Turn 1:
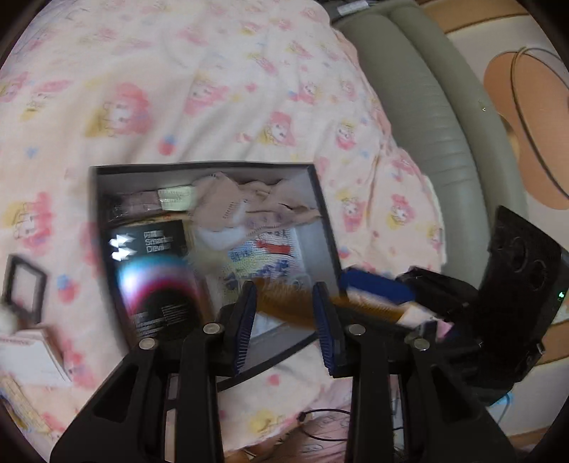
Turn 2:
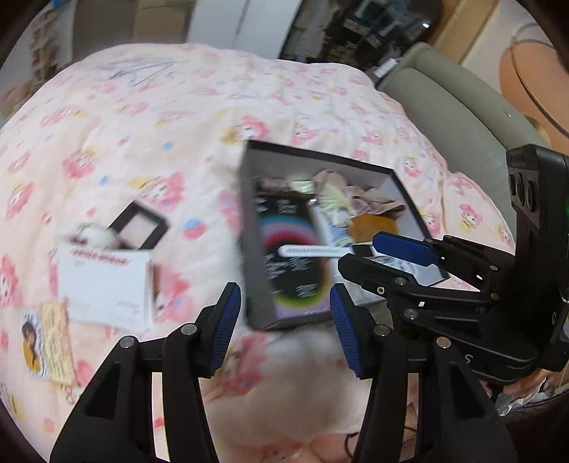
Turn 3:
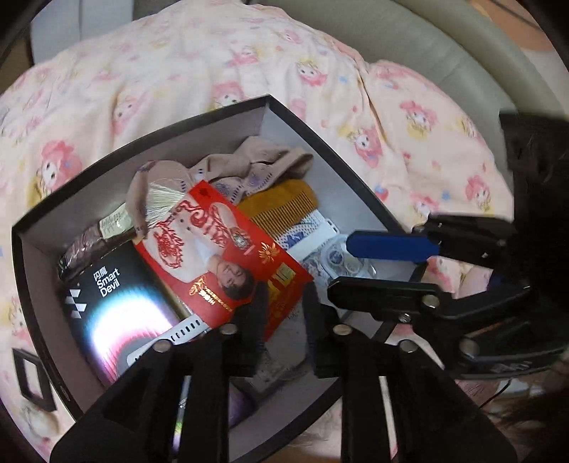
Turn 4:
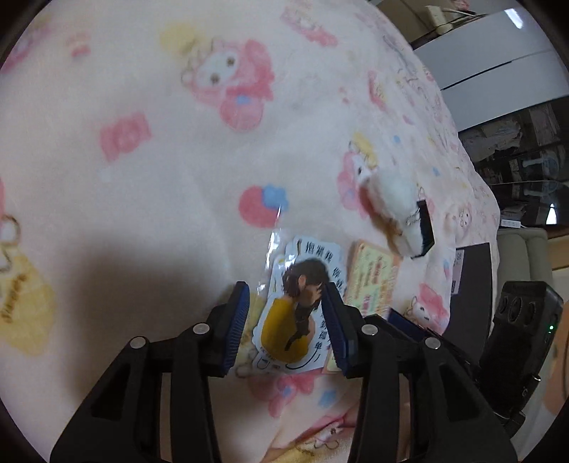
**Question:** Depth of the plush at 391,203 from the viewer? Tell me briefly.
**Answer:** Estimated at 19.2 centimeters.

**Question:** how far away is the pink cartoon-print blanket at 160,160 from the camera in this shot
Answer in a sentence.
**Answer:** That's 10.1 centimeters.

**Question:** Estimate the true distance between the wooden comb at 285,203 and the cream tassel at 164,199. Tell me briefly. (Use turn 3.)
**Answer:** 11.7 centimeters

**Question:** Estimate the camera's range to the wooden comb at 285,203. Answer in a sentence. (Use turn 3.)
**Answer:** That's 22.0 centimeters.

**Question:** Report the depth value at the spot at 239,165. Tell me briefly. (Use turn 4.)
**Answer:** About 13.1 centimeters from the camera.

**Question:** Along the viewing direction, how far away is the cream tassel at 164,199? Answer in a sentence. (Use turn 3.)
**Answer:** The cream tassel at 164,199 sits about 17.3 centimeters away.

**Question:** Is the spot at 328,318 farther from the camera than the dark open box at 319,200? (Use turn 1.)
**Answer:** No

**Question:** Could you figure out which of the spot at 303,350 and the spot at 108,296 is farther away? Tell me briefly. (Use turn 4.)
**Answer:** Looks like the spot at 303,350.

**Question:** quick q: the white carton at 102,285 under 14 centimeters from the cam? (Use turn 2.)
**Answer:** No

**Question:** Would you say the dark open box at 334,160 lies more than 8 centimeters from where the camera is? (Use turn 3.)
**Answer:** Yes

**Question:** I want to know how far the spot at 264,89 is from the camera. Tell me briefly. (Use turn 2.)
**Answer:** Approximately 57.4 centimeters.

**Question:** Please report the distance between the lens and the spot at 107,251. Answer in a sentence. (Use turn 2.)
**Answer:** That's 19.2 centimeters.

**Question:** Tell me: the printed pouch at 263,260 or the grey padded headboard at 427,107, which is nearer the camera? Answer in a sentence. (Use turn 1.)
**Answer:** That's the printed pouch.

